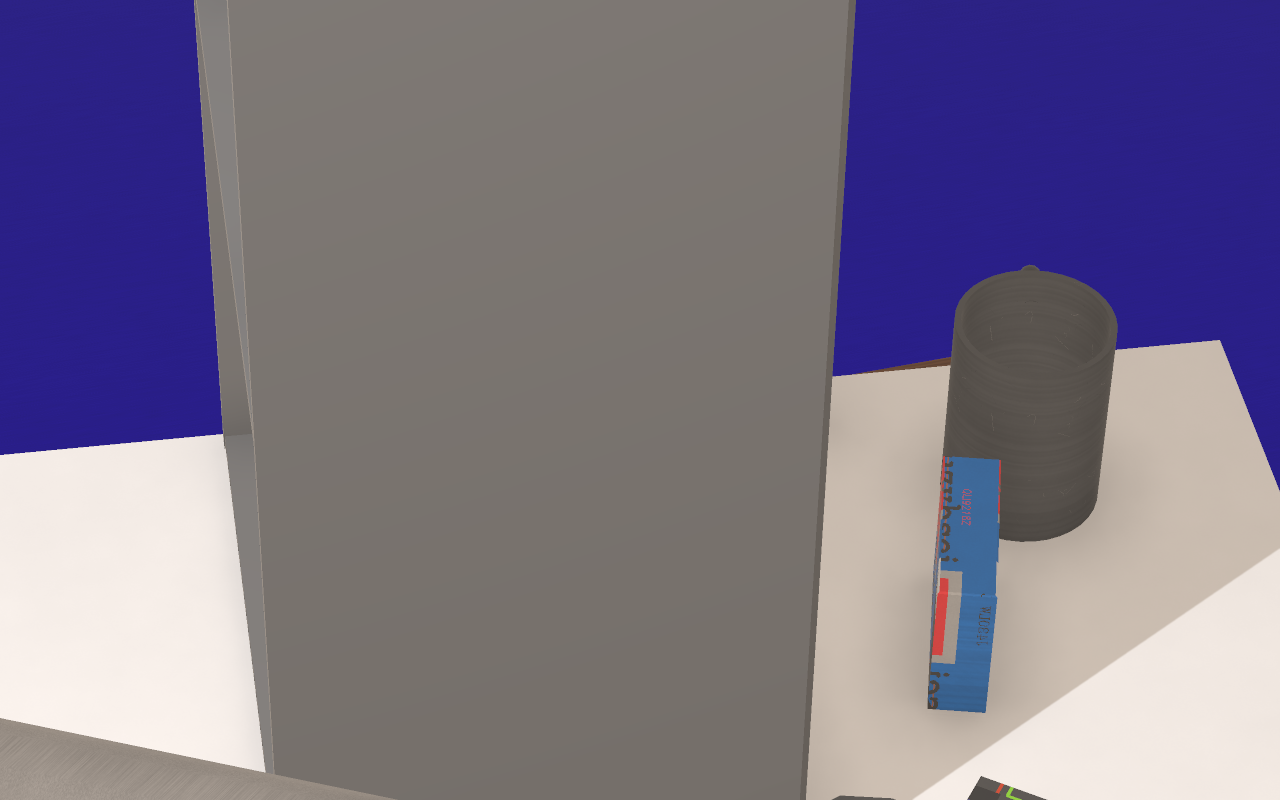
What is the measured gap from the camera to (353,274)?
153.8cm

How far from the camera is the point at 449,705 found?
169.6 centimetres

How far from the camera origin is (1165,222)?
351.4 centimetres

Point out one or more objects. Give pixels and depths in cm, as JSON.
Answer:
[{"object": "box", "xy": [964, 584], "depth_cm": 183.0}]

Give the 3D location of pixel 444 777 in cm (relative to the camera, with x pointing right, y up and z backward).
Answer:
(-8.0, -15.4, -172.3)

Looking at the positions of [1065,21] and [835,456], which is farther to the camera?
[1065,21]

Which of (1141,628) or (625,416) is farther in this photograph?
(1141,628)

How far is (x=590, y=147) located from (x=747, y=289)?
0.10 meters

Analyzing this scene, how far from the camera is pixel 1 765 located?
137.4 centimetres

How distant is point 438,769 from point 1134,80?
2.05 metres

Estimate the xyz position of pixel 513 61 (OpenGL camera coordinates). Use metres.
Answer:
(-0.044, 0.119, -1.484)

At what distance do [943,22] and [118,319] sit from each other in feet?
2.62

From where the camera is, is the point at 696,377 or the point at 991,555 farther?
the point at 991,555

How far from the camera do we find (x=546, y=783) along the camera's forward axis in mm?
1735

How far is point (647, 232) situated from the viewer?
5.073 feet

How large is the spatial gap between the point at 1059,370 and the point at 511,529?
16.64 inches

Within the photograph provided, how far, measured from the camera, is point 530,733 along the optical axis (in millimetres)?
1714

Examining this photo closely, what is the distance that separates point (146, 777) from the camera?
134.0 cm
